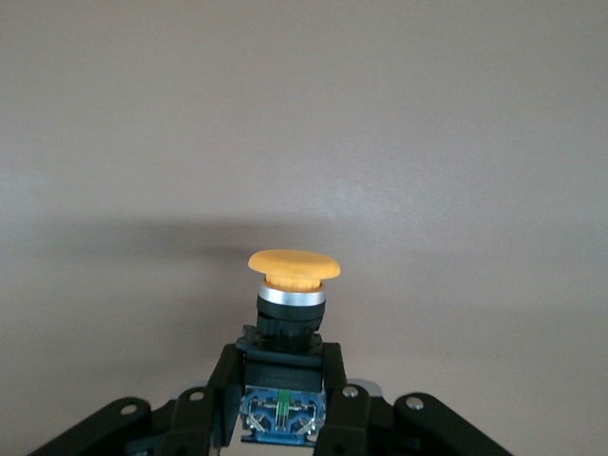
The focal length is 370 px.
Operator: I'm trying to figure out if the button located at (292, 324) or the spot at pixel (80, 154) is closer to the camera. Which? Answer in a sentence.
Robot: Comparing the button located at (292, 324) with the spot at pixel (80, 154), the nearer to the camera is the button located at (292, 324).
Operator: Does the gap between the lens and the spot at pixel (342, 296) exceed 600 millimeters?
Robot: no
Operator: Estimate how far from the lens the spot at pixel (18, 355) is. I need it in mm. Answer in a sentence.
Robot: Along the camera's viewing axis, the spot at pixel (18, 355) is 265 millimeters out.
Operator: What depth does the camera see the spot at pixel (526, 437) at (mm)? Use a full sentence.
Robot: The distance between the camera and the spot at pixel (526, 437) comes out to 280 millimeters.
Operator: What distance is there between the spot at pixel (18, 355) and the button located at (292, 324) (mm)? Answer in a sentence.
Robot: The Euclidean distance from the spot at pixel (18, 355) to the button located at (292, 324) measures 240 millimeters.
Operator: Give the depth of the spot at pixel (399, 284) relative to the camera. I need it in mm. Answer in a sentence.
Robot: Measured from the camera, the spot at pixel (399, 284) is 274 millimeters away.
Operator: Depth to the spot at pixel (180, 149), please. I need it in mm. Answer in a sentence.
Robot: From where the picture was taken, the spot at pixel (180, 149) is about 265 millimeters away.
